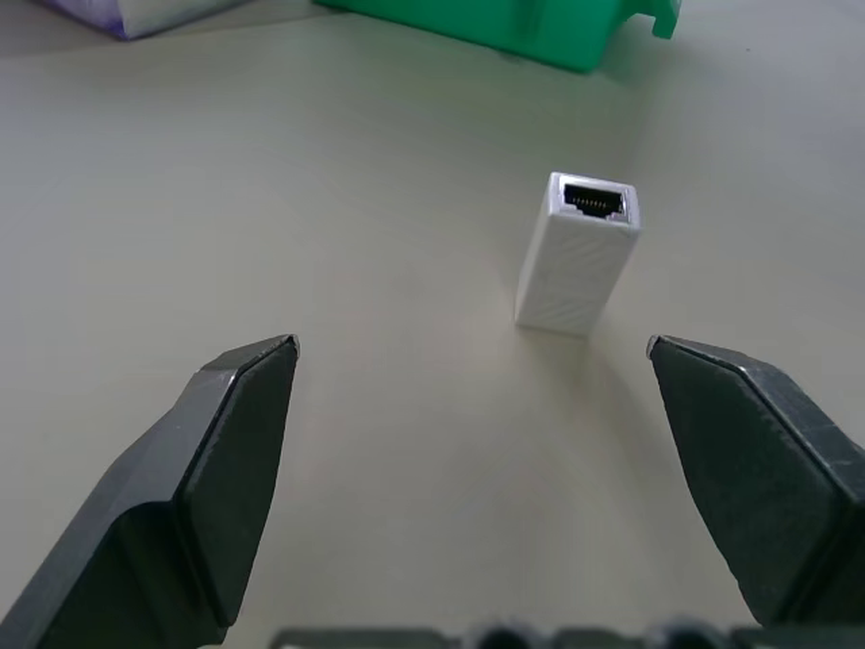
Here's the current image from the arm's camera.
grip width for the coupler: 2.1cm.
